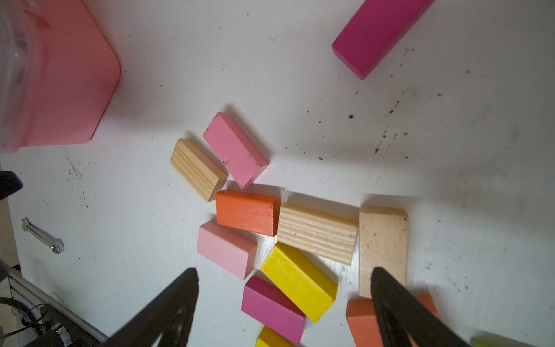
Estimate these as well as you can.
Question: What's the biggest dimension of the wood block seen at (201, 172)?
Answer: Roughly 6.2 centimetres

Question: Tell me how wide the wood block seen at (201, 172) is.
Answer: Roughly 3.1 centimetres

